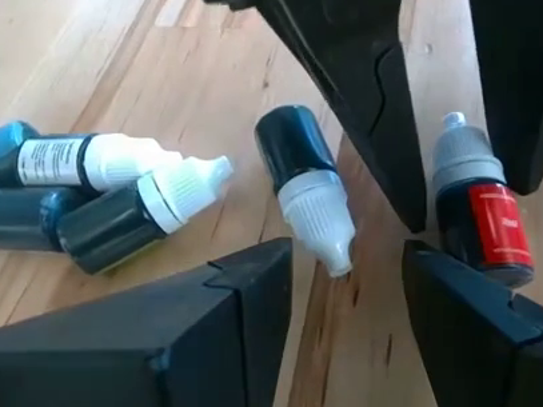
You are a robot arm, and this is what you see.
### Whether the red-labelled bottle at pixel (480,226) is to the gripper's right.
yes

